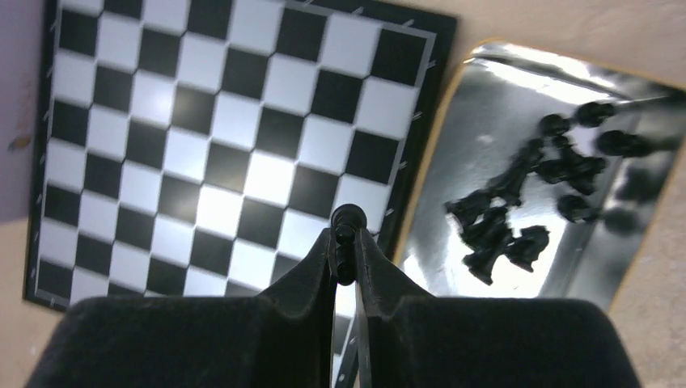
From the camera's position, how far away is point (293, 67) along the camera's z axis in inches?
8.76

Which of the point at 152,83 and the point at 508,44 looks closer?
the point at 508,44

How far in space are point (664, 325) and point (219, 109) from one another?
0.33 meters

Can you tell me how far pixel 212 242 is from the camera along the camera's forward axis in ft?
0.82

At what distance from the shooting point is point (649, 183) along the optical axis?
187 millimetres

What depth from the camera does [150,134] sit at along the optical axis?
0.804 ft

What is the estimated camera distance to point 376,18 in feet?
0.69

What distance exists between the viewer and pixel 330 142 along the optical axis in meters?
0.23

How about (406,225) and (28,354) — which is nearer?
(406,225)

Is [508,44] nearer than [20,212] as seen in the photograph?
Yes

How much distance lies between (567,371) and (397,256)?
0.651ft

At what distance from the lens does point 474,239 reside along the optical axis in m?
0.23

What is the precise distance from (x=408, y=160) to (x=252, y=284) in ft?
0.46

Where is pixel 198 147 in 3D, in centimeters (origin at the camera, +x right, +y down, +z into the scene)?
(-10.4, -3.6, 24.1)

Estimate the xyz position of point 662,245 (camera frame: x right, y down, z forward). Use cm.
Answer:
(20.0, 2.9, 22.2)

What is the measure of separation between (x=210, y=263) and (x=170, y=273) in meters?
0.04

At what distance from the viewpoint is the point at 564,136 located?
0.21m

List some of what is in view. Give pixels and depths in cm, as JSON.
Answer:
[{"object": "board", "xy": [202, 154], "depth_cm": 24.1}]
